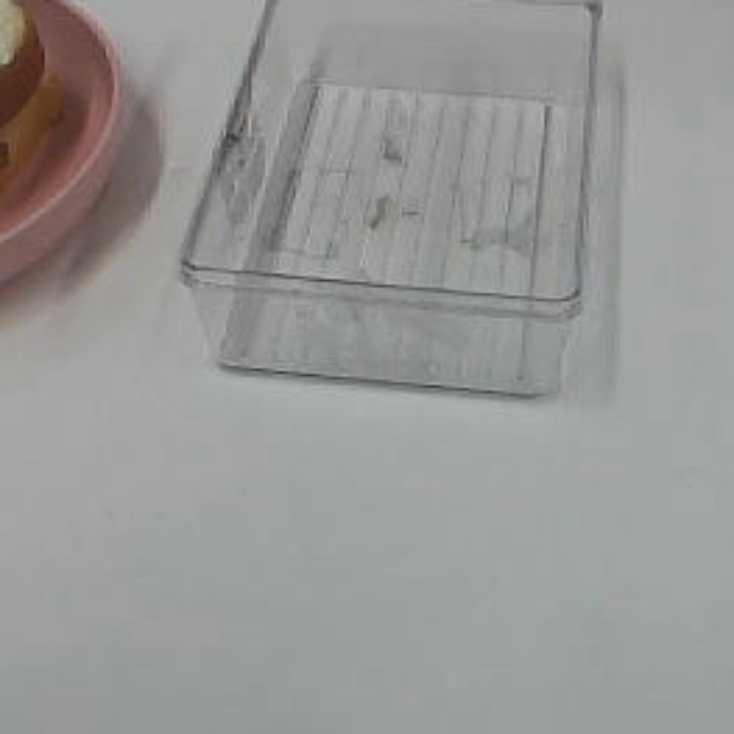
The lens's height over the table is 35 cm.
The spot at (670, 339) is 0 cm above the table.
